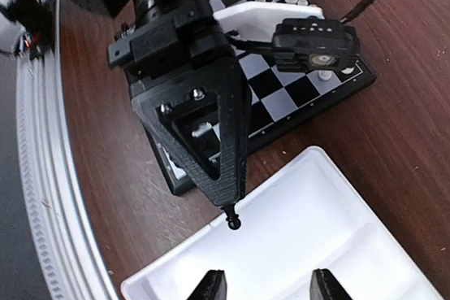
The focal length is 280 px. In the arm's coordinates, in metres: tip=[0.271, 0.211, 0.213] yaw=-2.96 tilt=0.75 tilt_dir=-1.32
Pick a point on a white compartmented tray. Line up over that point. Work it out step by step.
White compartmented tray: at (307, 221)
Where the gripper would land: (281, 247)
Error right in the image ≈ 0.029 m
Error up in the image ≈ 0.027 m
Image right, in the arm's axes = (cos(yaw), sin(yaw)) = (cos(-2.96), sin(-2.96)) = (-0.984, -0.181)
Image up, in the arm's axes = (-sin(yaw), cos(yaw)) = (0.181, -0.984)
Move = error right × image right + error up × image up = 0.029 × (-0.984, -0.181) + 0.027 × (0.181, -0.984) = (-0.024, -0.032) m
Target = tip + move = (0.271, 0.211) + (-0.024, -0.032) = (0.247, 0.179) m
Length of the move = √((-0.024)² + (-0.032)²) = 0.040 m
Lined up before the move (within 0.02 m)? 0.040 ≥ 0.02, so no
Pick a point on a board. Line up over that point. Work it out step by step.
Board: at (287, 99)
Where the gripper would land: (281, 247)
Error right in the image ≈ 0.014 m
Error up in the image ≈ 0.165 m
Image right, in the arm's axes = (cos(yaw), sin(yaw)) = (cos(-2.96), sin(-2.96)) = (-0.984, -0.181)
Image up, in the arm's axes = (-sin(yaw), cos(yaw)) = (0.181, -0.984)
Move = error right × image right + error up × image up = 0.014 × (-0.984, -0.181) + 0.165 × (0.181, -0.984) = (0.016, -0.165) m
Target = tip + move = (0.271, 0.211) + (0.016, -0.165) = (0.287, 0.046) m
Length of the move = √(0.016² + (-0.165)²) = 0.166 m
Lined up before the move (within 0.02 m)? 0.166 ≥ 0.02, so no
